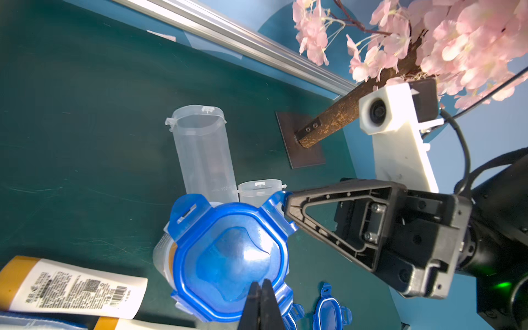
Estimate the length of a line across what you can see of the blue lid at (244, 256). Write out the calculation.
Actual size ≈ 7.7 cm
Edge pixels: (174, 259), (288, 255)
Size in pixels = √((288 − 174)² + (259 − 255)²) = 114 px
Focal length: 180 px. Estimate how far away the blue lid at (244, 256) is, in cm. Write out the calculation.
Distance = focal length × actual size / size in pixels = 180 × 7.7 / 114 = 12.2 cm
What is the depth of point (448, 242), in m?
0.123
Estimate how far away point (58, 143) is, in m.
0.218
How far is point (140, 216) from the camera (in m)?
0.246
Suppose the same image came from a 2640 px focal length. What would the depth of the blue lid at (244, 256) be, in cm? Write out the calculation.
Distance = focal length × actual size / size in pixels = 2640 × 7.7 / 114 = 178.3 cm
